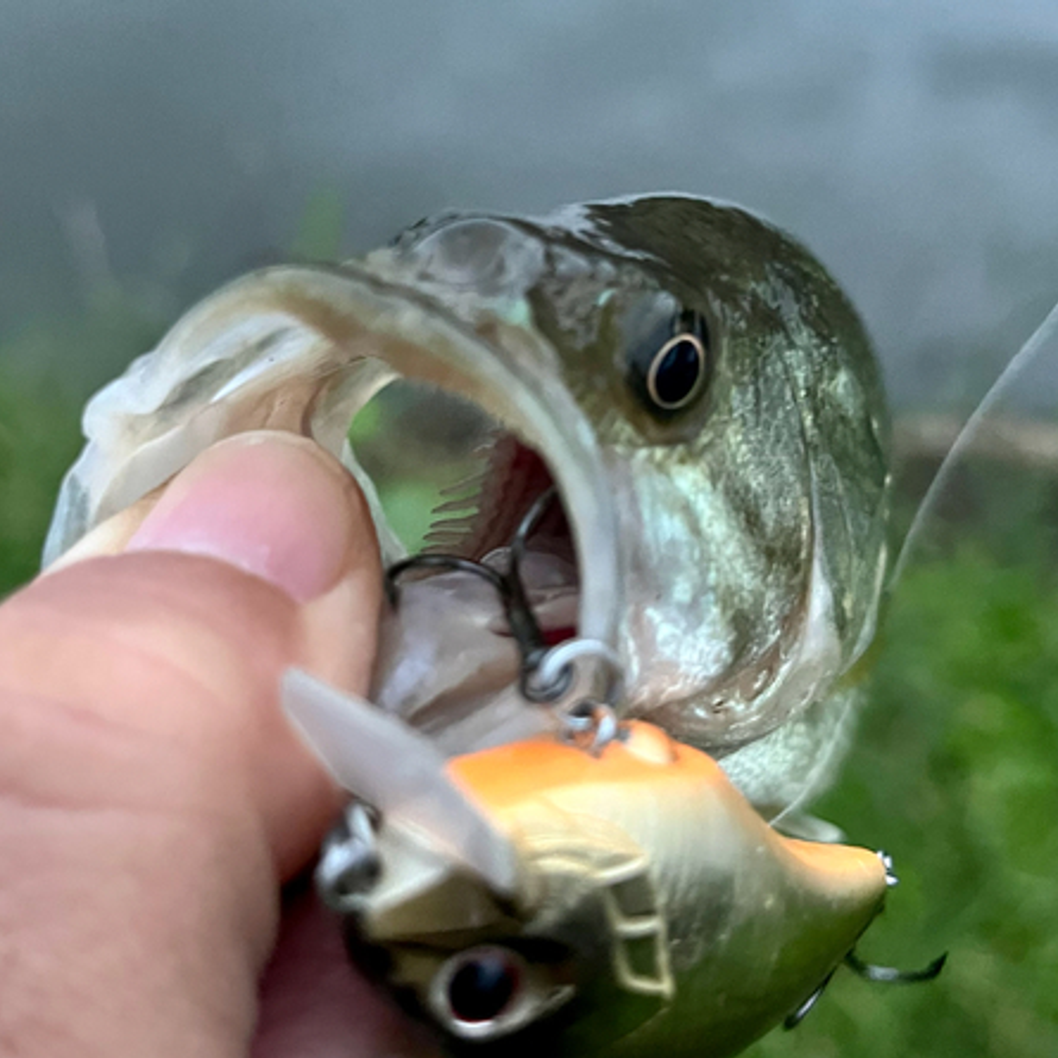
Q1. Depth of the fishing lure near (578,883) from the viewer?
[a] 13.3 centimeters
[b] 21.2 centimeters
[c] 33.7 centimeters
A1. a

